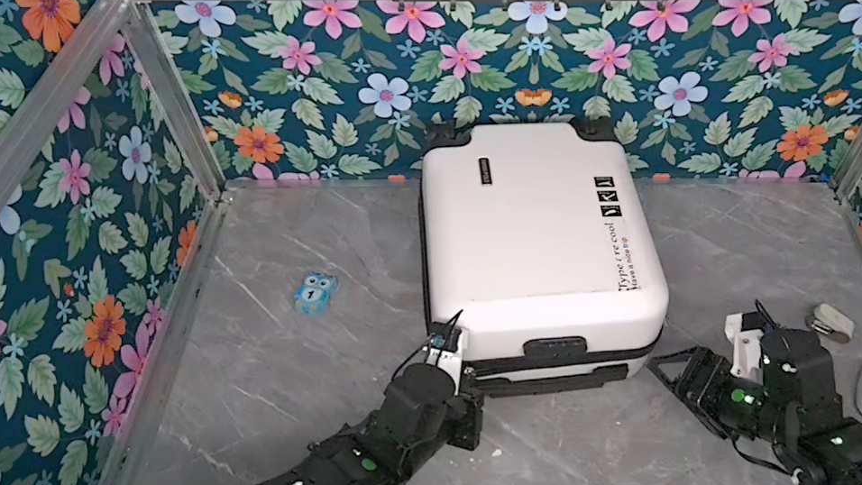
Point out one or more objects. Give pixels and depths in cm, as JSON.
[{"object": "small teal owl toy", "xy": [315, 293], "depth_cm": 104.9}]
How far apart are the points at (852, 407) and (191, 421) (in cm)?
94.1
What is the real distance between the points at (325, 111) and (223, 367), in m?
0.452
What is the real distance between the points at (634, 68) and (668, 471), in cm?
62.4
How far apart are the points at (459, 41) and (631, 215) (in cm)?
39.3
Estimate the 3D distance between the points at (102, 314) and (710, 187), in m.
1.025
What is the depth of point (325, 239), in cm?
114.1
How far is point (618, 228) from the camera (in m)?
0.883
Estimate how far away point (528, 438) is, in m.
0.919
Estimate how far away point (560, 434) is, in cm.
92.2
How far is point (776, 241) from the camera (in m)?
1.147
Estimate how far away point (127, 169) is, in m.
1.014
